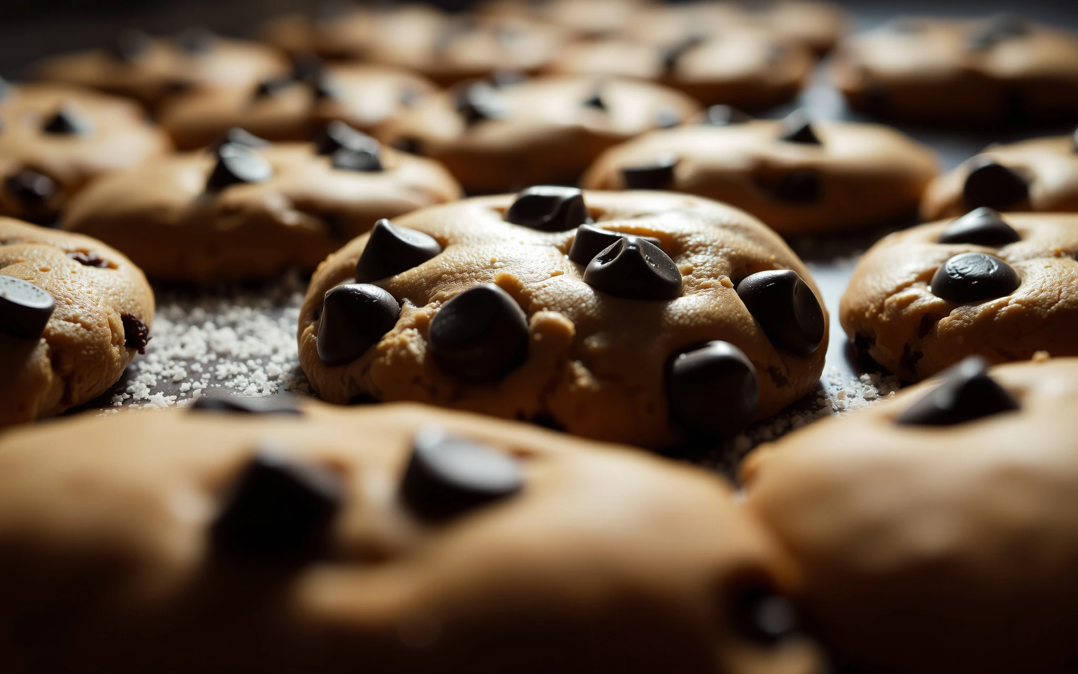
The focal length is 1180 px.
depth at the chocolate chip near (278, 509) (centimetres) = 9
range to the cookie dough ball near (570, 316) (centimetres) = 13
which farther the surface at (791, 522) or the surface at (197, 260) = surface at (197, 260)
